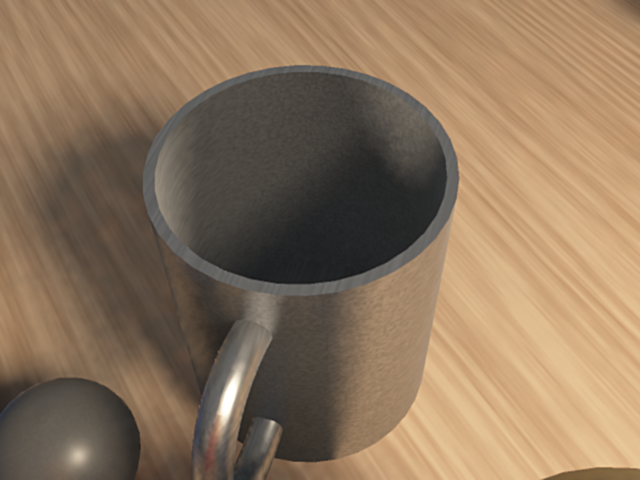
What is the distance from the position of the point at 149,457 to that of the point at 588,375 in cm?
14.9

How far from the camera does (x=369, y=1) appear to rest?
1.300 ft

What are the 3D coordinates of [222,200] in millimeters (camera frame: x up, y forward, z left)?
(13, 242, 31)

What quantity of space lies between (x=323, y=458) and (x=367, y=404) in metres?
0.033

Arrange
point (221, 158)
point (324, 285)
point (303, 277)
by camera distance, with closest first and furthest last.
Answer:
point (324, 285) < point (221, 158) < point (303, 277)

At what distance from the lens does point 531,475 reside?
9.40 inches

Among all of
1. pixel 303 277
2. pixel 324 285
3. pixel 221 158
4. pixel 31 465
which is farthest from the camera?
pixel 303 277

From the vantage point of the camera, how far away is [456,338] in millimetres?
270

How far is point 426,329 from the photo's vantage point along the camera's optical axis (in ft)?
0.716

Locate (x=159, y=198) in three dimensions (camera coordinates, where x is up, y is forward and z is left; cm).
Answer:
(1.1, 19.6, 4.1)

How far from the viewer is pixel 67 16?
391 millimetres

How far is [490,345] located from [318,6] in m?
0.211

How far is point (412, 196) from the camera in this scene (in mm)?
229

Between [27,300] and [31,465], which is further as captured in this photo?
[27,300]

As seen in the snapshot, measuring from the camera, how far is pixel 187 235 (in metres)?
0.230

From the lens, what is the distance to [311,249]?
28.1 centimetres

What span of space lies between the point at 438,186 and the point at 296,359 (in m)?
0.060

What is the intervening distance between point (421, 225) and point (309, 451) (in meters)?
0.078

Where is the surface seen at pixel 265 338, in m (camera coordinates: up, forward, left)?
(-0.023, 0.180, 0.013)

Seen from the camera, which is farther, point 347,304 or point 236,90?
point 236,90

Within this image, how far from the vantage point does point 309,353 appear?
0.189 meters

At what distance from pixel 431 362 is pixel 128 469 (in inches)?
4.21

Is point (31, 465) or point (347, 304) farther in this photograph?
point (31, 465)
